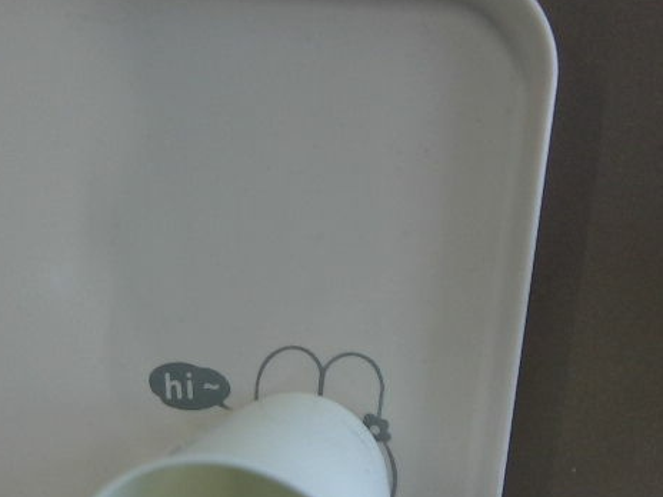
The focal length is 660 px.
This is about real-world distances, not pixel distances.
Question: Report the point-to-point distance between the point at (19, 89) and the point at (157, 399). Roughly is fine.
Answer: 12 centimeters.

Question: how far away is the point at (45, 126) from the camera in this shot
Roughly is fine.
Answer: 22 centimeters.

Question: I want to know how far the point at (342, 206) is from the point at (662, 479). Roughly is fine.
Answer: 13 centimeters.

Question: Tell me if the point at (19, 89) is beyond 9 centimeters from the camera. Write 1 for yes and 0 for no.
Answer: 1

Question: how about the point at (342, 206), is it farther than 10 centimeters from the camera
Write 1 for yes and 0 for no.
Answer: 1

